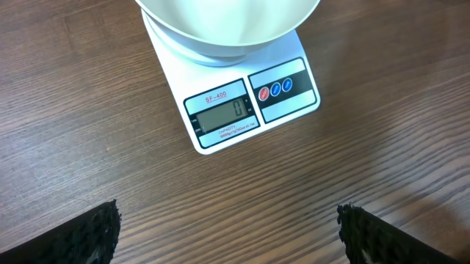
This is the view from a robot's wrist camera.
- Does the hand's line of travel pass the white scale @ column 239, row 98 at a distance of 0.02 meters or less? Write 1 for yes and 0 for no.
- 1
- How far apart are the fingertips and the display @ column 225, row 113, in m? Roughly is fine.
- 0.16 meters
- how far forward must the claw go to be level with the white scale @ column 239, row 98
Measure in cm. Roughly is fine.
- 17 centimeters
